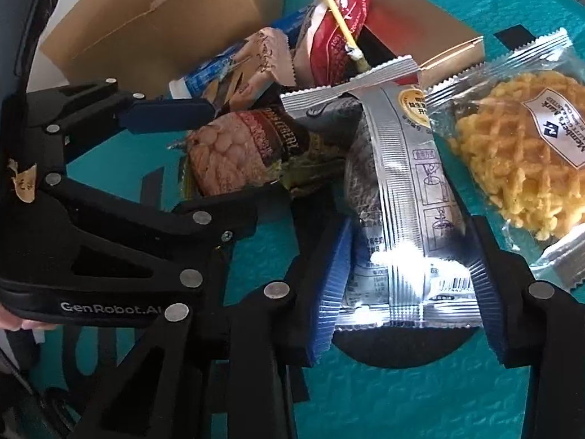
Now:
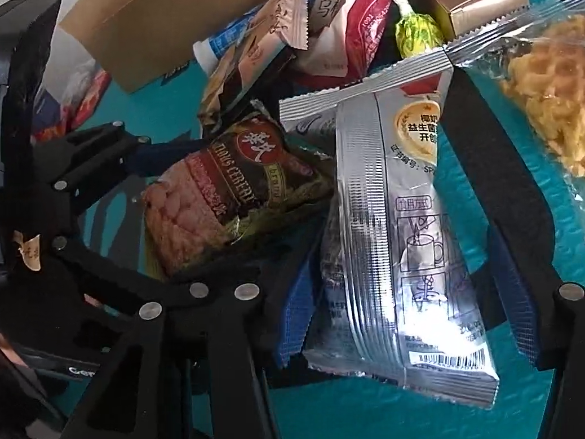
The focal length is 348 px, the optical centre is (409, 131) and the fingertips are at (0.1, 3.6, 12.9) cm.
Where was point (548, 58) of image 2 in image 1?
[493, 120]
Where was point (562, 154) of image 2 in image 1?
[502, 208]
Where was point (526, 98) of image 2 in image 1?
[471, 157]
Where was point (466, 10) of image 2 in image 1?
[424, 69]
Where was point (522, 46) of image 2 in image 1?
[468, 108]
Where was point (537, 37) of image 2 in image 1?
[484, 98]
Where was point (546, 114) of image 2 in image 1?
[487, 173]
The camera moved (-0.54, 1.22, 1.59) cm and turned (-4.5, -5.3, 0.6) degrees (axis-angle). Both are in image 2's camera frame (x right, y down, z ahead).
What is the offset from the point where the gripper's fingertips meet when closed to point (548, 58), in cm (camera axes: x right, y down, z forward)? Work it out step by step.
Match in image 1: (493, 120)
Lens distortion: too large to triangulate
Depth by eye ≈ 13.3 cm
Right of the camera ≈ 5.7 cm
Down from the camera ≈ -3.0 cm
From the fingertips = (right, down, depth) - fingertips = (5.7, -3.0, 13.3) - (0.1, 3.6, 12.9) = (5.6, -6.6, 0.4) cm
Is that point where the fingertips would close? no
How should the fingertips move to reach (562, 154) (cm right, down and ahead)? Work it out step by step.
Match in image 1: (502, 208)
Lens distortion: too large to triangulate
Depth by eye ≈ 12.2 cm
Right of the camera ≈ 5.8 cm
Down from the camera ≈ 0.9 cm
From the fingertips = (right, down, depth) - fingertips = (5.8, 0.9, 12.2) - (0.1, 3.6, 12.9) = (5.7, -2.7, -0.7) cm
Is that point where the fingertips would close? no
